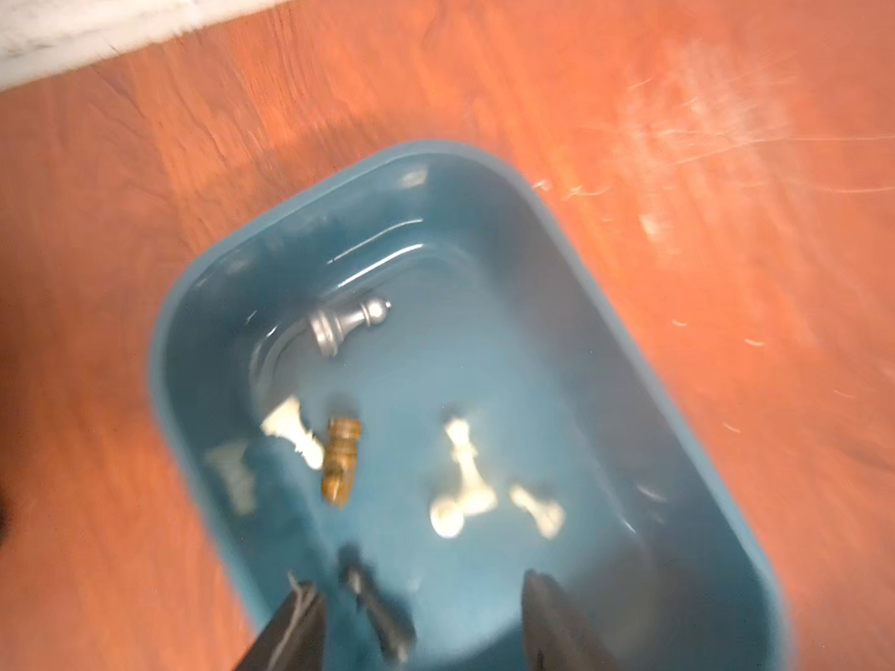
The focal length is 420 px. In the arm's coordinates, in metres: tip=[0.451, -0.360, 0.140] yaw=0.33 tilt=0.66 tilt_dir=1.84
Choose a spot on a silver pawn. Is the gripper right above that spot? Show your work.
Silver pawn: at (347, 321)
Spot straight below the gripper: (420, 499)
Offset right in the picture: about -0.039 m
Offset up in the picture: about 0.085 m
Picture right, in the arm's axes = (cos(yaw), sin(yaw)) = (cos(0.33), sin(0.33)) = (0.946, 0.324)
Picture up, in the arm's axes = (-sin(yaw), cos(yaw)) = (-0.324, 0.946)
Move = offset right * picture right + offset up * picture up = -0.039 * (0.946, 0.324) + 0.085 * (-0.324, 0.946) = (-0.064, 0.068) m
Goal = tip + move = (0.451, -0.360) + (-0.064, 0.068) = (0.387, -0.292) m
Distance to move = sqrt((-0.064)^2 + 0.068^2) = 0.093 m
Lined up (within 0.02 m)? 0.093 >= 0.02, so no
